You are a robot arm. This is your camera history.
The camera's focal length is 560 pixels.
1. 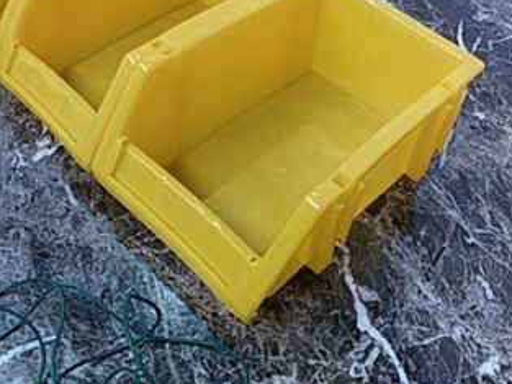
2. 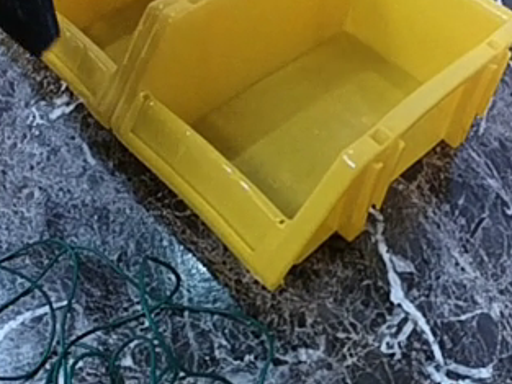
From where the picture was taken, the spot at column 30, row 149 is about 306 millimeters away.
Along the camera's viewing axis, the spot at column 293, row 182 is 288 millimeters out.
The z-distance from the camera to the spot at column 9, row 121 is 318 millimeters.
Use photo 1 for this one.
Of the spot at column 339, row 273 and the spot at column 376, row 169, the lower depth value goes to the spot at column 376, row 169.
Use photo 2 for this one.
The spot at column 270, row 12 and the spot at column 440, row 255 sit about 154 millimeters from each other.
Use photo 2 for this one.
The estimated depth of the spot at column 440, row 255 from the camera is 267 millimeters.
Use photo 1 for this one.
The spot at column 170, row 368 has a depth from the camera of 258 millimeters.
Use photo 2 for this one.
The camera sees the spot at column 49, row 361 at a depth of 237 millimeters.
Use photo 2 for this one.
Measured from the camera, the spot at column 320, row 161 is 296 millimeters away.
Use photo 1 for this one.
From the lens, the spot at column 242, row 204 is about 312 millimeters away.
